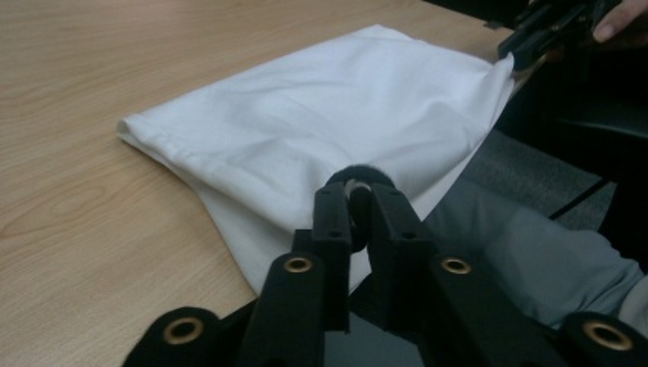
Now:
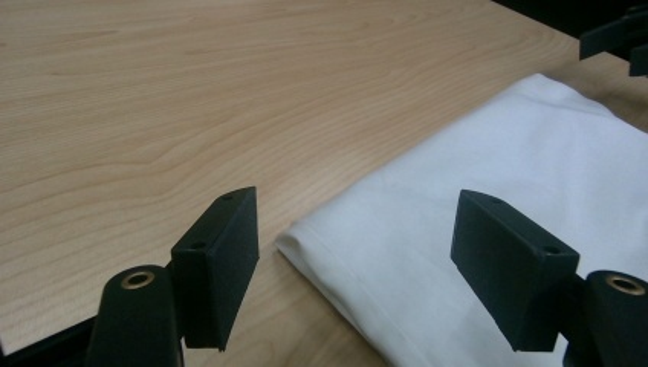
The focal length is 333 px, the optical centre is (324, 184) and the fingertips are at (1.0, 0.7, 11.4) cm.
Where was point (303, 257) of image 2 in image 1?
[131, 133]
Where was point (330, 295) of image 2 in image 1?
[149, 150]
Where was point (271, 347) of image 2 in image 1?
[103, 189]
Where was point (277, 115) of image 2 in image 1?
[138, 65]
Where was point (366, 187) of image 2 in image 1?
[194, 93]
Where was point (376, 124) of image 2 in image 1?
[227, 66]
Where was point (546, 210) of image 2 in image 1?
[349, 98]
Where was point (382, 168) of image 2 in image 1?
[212, 83]
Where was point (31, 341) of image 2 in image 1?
out of view
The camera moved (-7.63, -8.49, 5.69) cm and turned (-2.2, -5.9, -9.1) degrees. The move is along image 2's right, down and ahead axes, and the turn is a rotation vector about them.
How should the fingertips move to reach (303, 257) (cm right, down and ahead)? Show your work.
In image 1: (131, 133)
Lens distortion: small
With the camera's turn undone = (131, 133) rotated by (2.2, 5.9, 9.1) degrees = (184, 97)
Disparity in y = 97 - 257 = -160 px
Pixels from centre = 97 - 184 = -87 px
Depth = (focal length * move down - pixels from centre * move ahead) / disparity = (333 * (-8.49) - (-87) * 5.69) / (-160) = (-2827.17 - (-495.03)) / (-160) = -2332.14 / (-160) = 14.6 cm
Right of the camera = (x - centre x) * depth / focal length = (303 - 324) * 14.6 / 333 = -0.9 cm
Down from the camera = (y - centre y) * depth / focal length = (257 - 184) * 14.6 / 333 = 3.2 cm
From the fingertips = (right, down, depth) - fingertips = (-0.9, 3.2, 14.6) - (1.0, 0.7, 11.4) = (-1.9, 2.5, 3.2) cm
Is that point where the fingertips would close? no
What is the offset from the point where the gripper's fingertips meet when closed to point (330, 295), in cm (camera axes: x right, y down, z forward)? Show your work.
In image 1: (149, 150)
Lens distortion: small
With the camera's turn undone = (149, 150) rotated by (2.2, 5.9, 9.1) degrees = (198, 115)
Disparity in y = 115 - 295 = -180 px
Pixels from centre = 115 - 184 = -69 px
Depth = (focal length * move down - pixels from centre * move ahead) / disparity = (333 * (-8.49) - (-69) * 5.69) / (-180) = (-2827.17 - (-392.61)) / (-180) = -2434.56 / (-180) = 13.5 cm
Right of the camera = (x - centre x) * depth / focal length = (330 - 324) * 13.5 / 333 = 0.2 cm
Down from the camera = (y - centre y) * depth / focal length = (295 - 184) * 13.5 / 333 = 4.5 cm
From the fingertips = (right, down, depth) - fingertips = (0.2, 4.5, 13.5) - (1.0, 0.7, 11.4) = (-0.8, 3.8, 2.1) cm
Is that point where the fingertips would close? no
